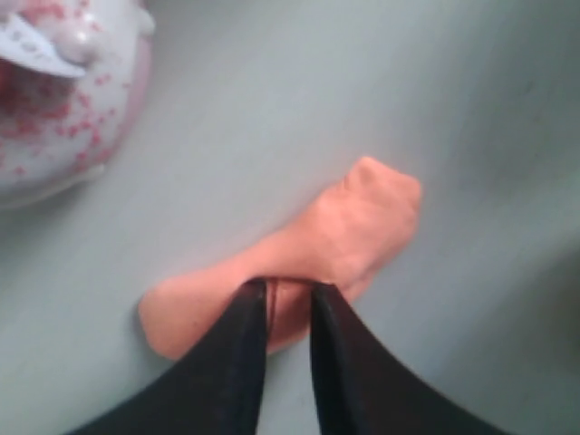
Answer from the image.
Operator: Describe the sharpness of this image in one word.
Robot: Blurry
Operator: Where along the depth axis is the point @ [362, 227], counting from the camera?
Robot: 124 millimetres
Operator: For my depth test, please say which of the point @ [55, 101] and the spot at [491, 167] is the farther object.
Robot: The spot at [491, 167]
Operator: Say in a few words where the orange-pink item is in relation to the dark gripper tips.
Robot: Right at the tips, partly behind them
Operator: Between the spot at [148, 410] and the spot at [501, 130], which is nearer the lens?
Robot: The spot at [148, 410]
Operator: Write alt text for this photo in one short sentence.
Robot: Dark gripper tips reach toward a soft-looking orange-pink item on a pale surface, with a white and red object at the upper left.
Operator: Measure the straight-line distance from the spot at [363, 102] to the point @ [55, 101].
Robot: 79 millimetres
